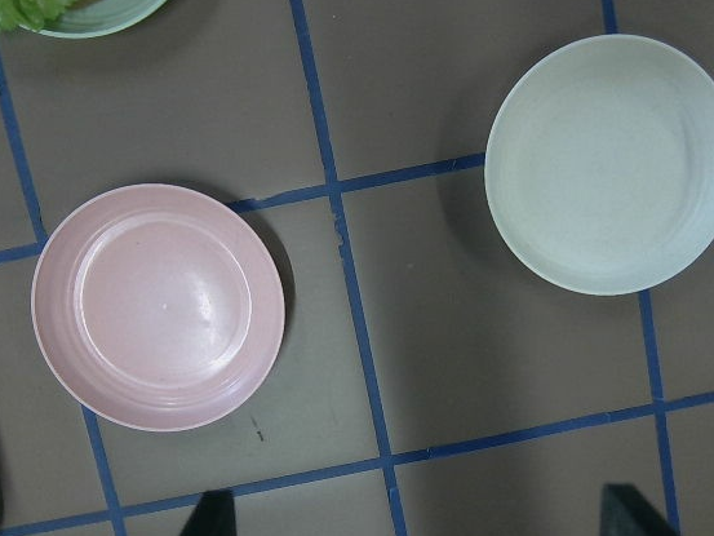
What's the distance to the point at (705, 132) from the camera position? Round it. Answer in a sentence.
The point at (705, 132) sits about 47 centimetres away.
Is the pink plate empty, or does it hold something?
The pink plate is empty.
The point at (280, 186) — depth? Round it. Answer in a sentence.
It's 50 centimetres away.
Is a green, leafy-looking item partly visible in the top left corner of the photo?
Yes, a green, leafy-looking item is partly visible there.
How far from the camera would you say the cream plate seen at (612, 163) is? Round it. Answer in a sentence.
Its depth is about 49 centimetres.
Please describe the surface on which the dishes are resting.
The dishes are resting on a grey surface divided into squares by blue lines.
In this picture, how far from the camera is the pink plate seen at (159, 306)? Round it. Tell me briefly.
Estimated at 51 centimetres.
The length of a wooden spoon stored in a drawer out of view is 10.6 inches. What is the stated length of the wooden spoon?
10.6 inches
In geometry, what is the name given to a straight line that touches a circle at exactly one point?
Such a line is called a tangent.
